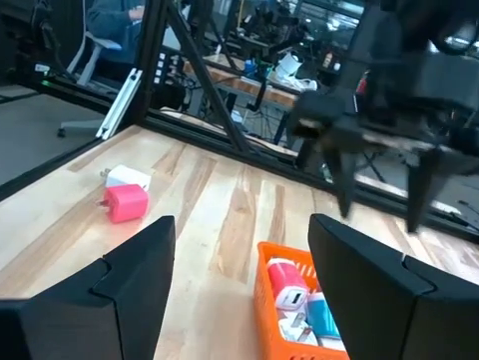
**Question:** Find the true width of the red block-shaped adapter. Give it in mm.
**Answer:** roughly 45 mm

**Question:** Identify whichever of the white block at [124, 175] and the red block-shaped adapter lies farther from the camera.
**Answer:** the white block

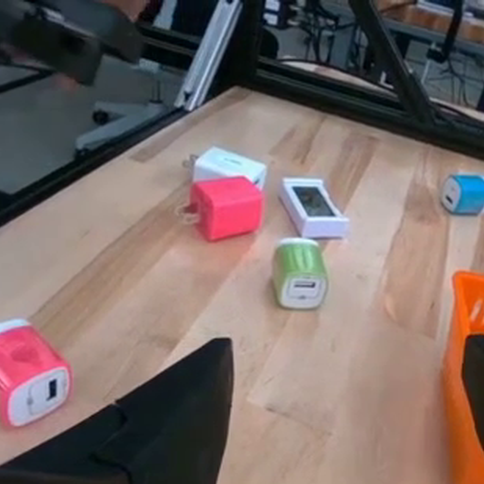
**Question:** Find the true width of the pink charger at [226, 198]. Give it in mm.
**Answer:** roughly 45 mm

